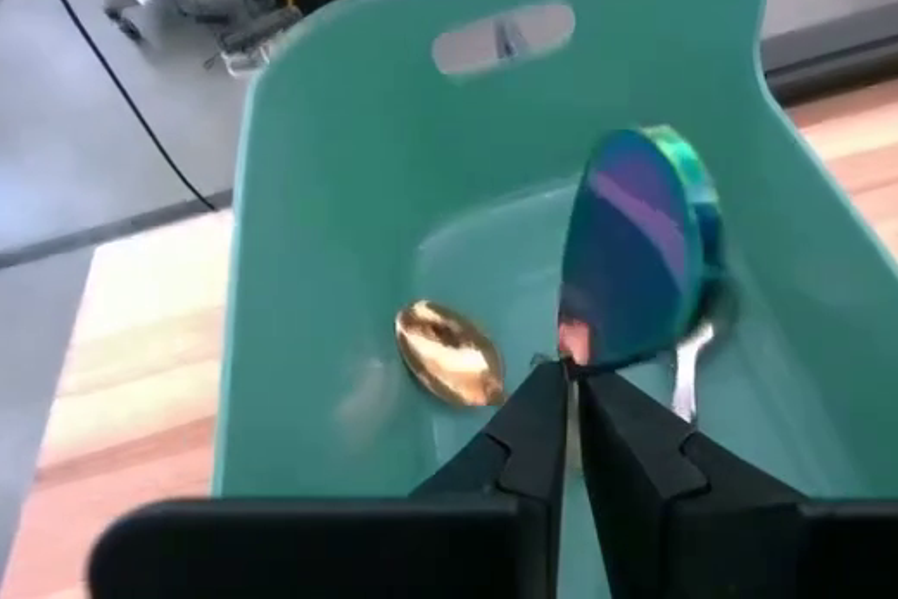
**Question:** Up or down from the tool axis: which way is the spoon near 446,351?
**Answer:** down

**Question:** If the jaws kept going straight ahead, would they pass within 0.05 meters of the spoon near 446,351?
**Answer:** no

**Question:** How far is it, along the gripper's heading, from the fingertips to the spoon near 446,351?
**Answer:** approximately 4.5 inches

